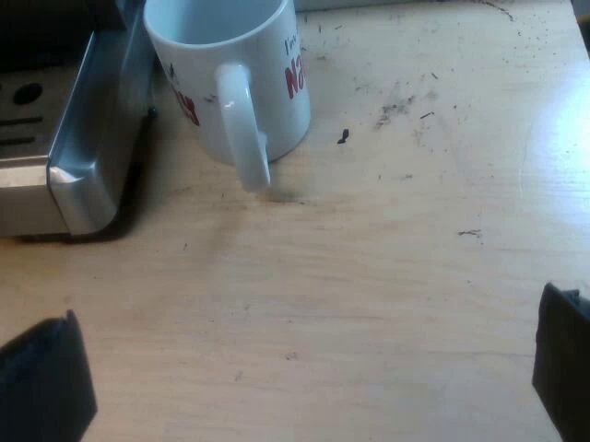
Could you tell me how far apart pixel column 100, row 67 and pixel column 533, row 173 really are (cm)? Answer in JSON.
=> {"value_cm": 26.9}
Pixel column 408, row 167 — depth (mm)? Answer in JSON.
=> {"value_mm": 343}
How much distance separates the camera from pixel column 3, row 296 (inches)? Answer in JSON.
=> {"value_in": 13.0}
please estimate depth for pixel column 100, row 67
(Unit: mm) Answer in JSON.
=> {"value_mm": 352}
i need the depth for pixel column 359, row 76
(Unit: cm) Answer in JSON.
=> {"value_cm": 39.2}
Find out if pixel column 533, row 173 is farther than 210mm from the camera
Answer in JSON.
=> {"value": true}
